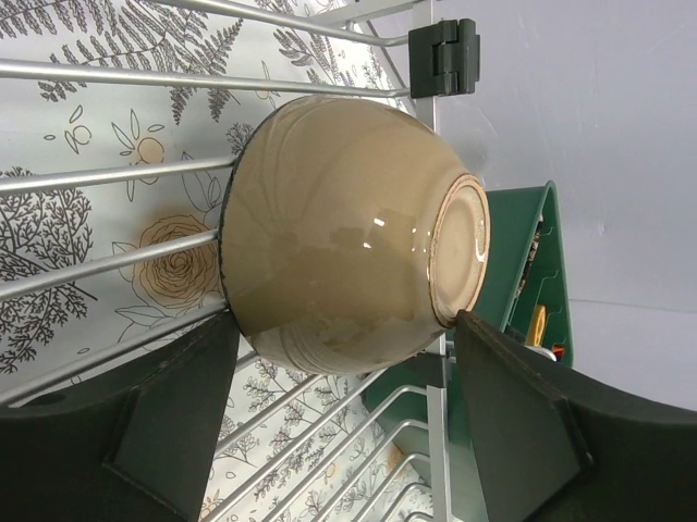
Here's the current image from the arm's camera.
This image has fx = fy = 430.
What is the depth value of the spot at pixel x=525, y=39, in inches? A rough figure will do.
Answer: The depth is 11 in.
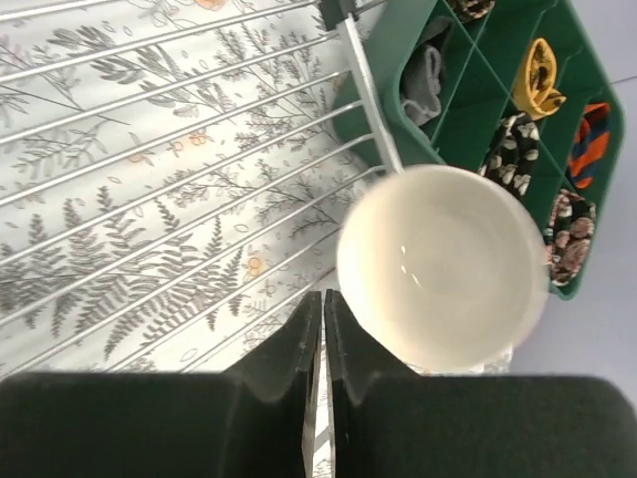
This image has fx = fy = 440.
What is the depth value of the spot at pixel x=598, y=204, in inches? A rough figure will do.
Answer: The depth is 18 in.
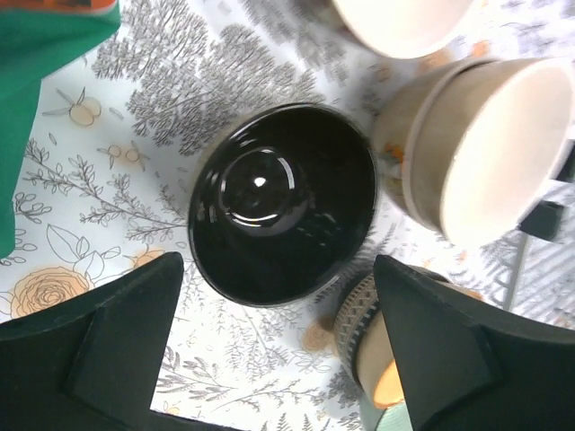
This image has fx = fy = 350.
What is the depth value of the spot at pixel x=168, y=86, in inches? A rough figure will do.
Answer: The depth is 7 in.
